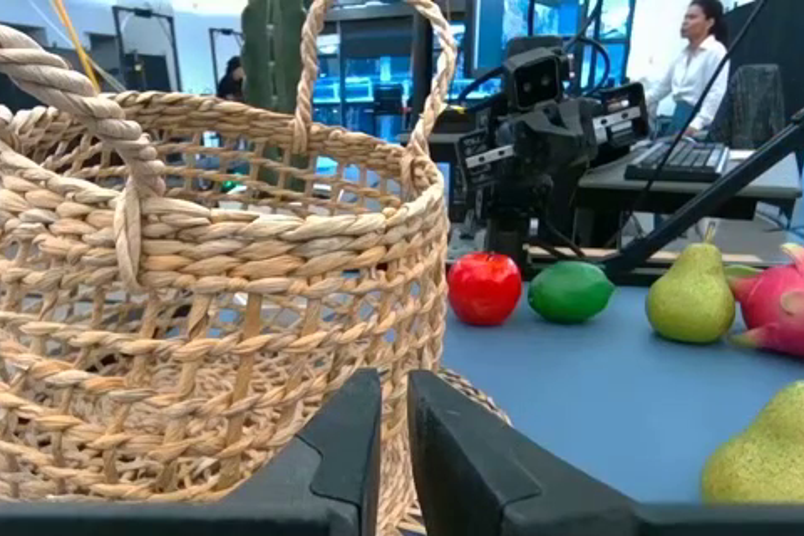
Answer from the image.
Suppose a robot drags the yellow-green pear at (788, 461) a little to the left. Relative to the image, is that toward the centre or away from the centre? toward the centre
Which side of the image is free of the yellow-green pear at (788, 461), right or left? left
